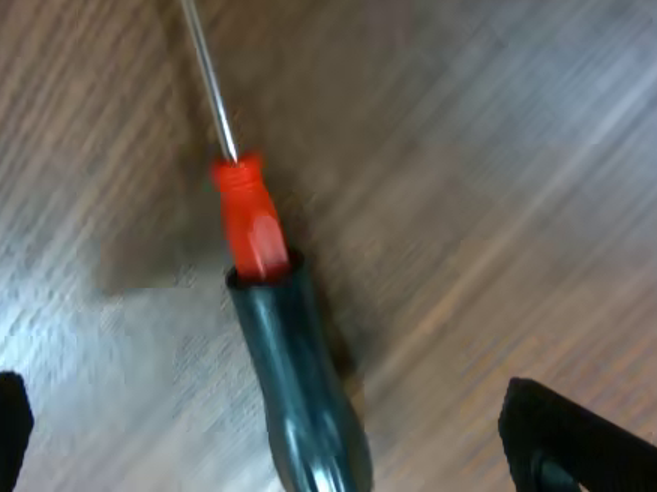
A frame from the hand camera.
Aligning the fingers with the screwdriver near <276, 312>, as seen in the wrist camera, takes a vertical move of 0.013 metres up.
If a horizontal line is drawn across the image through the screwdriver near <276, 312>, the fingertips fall below it.
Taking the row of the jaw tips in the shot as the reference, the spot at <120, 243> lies above it.
